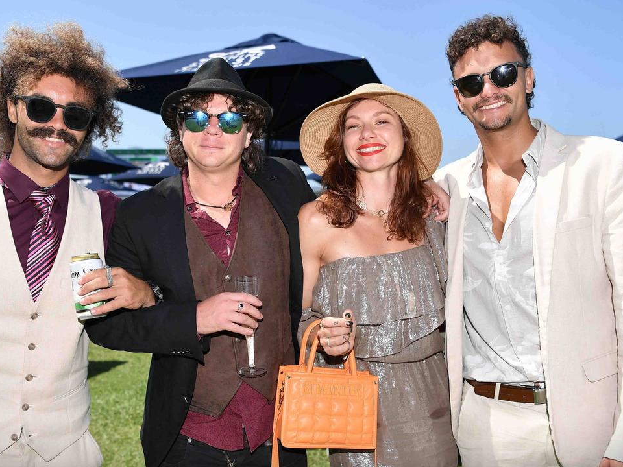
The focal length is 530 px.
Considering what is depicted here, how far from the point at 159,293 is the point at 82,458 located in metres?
0.80

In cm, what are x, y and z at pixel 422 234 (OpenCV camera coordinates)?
(55, 1, 267)

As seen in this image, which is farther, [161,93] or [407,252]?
[161,93]

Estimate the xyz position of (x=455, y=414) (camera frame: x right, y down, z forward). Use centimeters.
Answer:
(68, 86, 252)

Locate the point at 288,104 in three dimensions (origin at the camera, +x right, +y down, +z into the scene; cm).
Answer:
(-35, -197, 799)

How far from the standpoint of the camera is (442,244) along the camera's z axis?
8.95ft

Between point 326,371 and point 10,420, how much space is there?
4.42ft

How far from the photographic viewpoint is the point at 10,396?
7.05ft

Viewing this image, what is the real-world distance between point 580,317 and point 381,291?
842 millimetres

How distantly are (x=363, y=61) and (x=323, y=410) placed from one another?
12.8ft

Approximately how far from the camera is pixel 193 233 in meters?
2.57

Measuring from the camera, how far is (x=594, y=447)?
230 cm

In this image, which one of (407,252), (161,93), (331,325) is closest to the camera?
(331,325)

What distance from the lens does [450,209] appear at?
2.71 metres

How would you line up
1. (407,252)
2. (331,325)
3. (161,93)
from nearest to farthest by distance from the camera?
(331,325) → (407,252) → (161,93)

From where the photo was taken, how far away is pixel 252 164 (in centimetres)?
290

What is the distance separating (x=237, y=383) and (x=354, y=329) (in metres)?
0.62

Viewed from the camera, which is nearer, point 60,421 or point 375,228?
point 60,421

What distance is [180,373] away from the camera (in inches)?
95.8

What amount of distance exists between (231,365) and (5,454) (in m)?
1.01

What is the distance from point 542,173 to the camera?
2430 mm

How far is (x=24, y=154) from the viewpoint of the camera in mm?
2404

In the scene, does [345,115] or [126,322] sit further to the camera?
[345,115]
